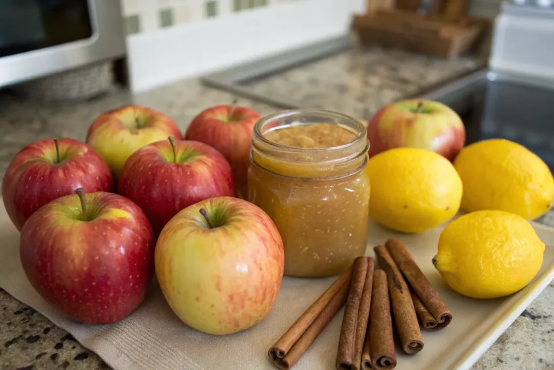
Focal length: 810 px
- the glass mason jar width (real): 0.08m.
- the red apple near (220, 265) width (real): 0.08m.
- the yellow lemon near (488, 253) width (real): 0.05m.
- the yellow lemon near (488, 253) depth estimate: 0.52m.
